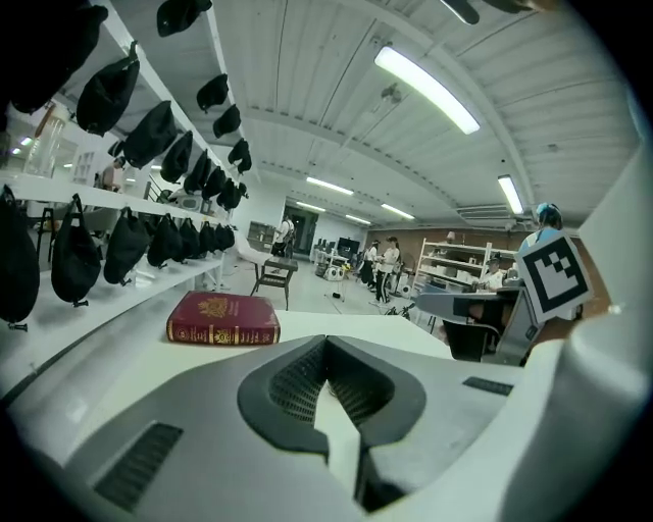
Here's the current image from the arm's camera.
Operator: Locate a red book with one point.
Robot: x=222, y=318
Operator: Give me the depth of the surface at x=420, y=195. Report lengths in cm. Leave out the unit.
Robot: 341
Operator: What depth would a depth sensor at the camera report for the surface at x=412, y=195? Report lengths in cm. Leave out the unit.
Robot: 360
